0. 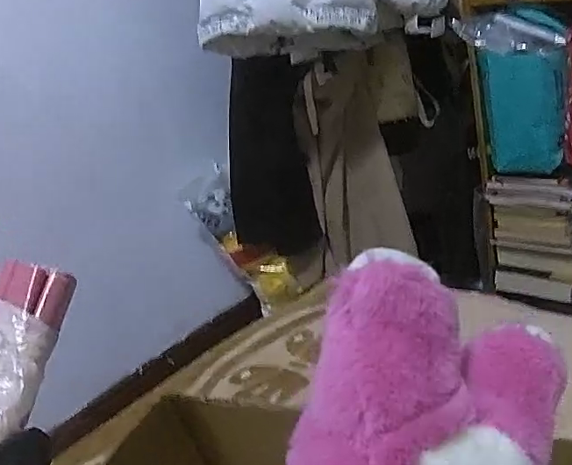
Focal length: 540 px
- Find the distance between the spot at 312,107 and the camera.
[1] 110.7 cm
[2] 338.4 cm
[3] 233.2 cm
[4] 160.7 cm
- [1] 110.7 cm
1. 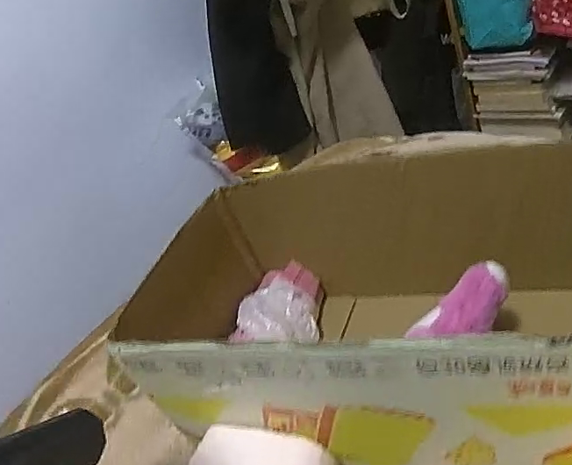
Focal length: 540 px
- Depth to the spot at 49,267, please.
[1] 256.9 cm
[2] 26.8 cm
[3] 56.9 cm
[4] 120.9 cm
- [4] 120.9 cm
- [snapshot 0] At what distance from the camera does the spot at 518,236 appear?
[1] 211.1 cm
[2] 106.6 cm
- [2] 106.6 cm
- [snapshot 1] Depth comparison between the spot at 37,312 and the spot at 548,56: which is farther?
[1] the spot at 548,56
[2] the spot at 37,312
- [2] the spot at 37,312
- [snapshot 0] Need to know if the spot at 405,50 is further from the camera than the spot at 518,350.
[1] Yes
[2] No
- [1] Yes
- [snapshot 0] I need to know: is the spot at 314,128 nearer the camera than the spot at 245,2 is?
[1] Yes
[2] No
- [2] No
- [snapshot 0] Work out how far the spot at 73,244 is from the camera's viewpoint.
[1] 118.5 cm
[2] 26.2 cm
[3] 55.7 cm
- [1] 118.5 cm
